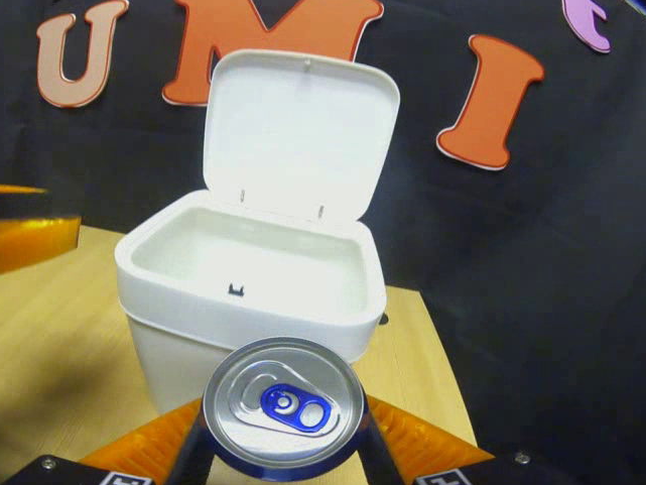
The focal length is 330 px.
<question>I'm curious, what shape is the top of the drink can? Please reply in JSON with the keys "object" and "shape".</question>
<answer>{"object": "top of the drink can", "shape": "circle"}</answer>
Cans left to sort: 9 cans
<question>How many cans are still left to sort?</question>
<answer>9 cans</answer>
<question>Estimate how far from the lens the bin at column 247, row 317 is. [centimeters] Leave out the unit.</question>
<answer>17.8</answer>
<question>how much behind the pop can at column 284, row 408 is the point at column 347, row 63
[centimeters] Leave out the unit.</question>
<answer>14.3</answer>
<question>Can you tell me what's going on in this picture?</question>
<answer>A gripper is holding a drink can in front of an open white bin on a wooden table, with colorful letters on a black backdrop behind it.</answer>
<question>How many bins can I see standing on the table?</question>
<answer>There is one bin on the table.</answer>
